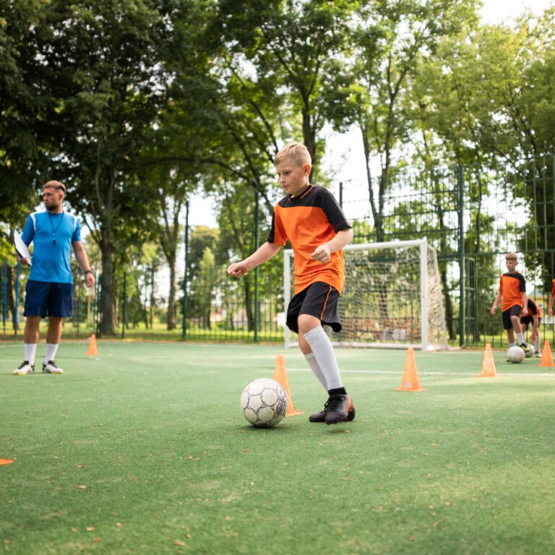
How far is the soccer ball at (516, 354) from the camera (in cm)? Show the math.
Endpoints: (506, 354), (525, 354)
True size ≈ 30.3 cm
Size in the image = 525 - 506 = 19 px
Focal length ≈ 600 px
Distance = focal length × true size / size in the image = 600 × 30.3 / 19 = 956.8 cm
